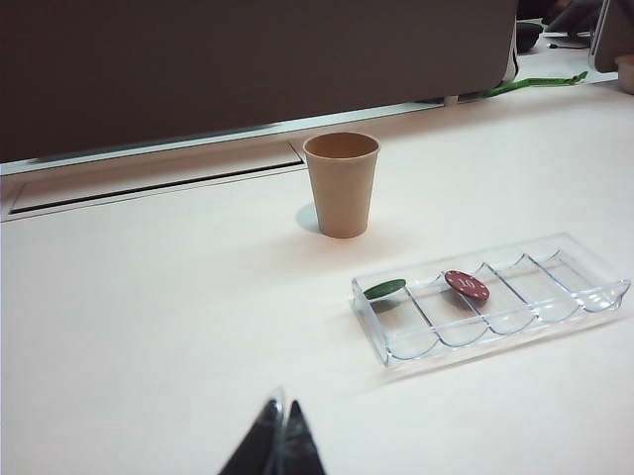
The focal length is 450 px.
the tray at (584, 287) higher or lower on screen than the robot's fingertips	Higher.
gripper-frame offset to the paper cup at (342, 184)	0.9 inches right, 3.1 inches down, 12.8 inches forward.
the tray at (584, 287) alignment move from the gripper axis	8.8 inches right, 5.5 inches down.
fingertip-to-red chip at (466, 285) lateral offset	4.9 inches right.
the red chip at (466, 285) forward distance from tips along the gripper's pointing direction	9.6 inches.
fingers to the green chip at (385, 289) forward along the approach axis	9.0 inches.
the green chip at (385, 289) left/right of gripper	Right.
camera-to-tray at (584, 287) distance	14.9 inches.
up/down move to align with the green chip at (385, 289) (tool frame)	5.1 inches down.
